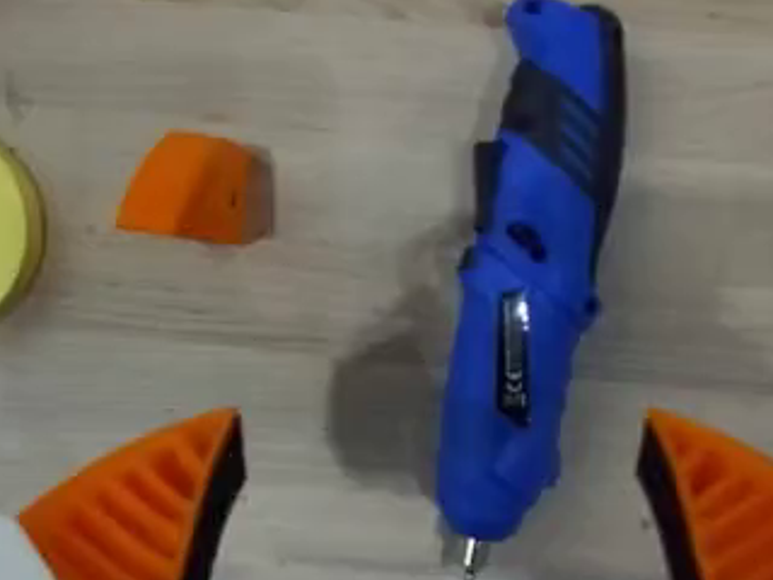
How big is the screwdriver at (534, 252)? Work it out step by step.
Real span ≈ 20.4 cm
Edge pixels: (492, 545), (570, 2)
Span in the image = √((570 − 492)² + (545 − 2)²) = 549 px
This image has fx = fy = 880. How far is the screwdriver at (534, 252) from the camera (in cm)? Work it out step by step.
Distance from the camera = focal length × real span ÷ span in the image = 880 × 20.4 ÷ 549 = 32.7 cm
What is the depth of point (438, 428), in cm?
37.4
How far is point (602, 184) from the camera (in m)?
0.328
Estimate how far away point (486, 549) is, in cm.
36.8
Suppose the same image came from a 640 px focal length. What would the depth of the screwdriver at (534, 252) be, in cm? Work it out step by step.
Distance from the camera = focal length × real span ÷ span in the image = 640 × 20.4 ÷ 549 = 23.8 cm
